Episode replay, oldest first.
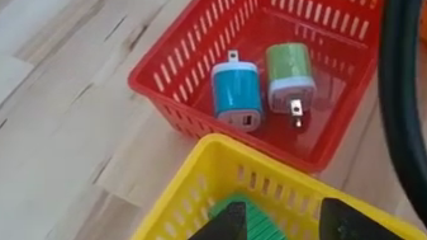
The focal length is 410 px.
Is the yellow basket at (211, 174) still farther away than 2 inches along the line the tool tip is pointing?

Yes.

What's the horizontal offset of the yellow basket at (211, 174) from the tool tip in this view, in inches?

1.2 left

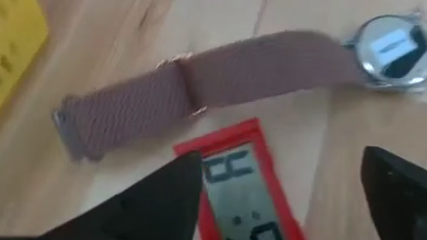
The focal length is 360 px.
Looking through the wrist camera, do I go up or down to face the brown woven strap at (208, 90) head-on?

up

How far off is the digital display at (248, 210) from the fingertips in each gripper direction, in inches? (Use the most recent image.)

0.5 left, 1.1 down, 0.6 forward

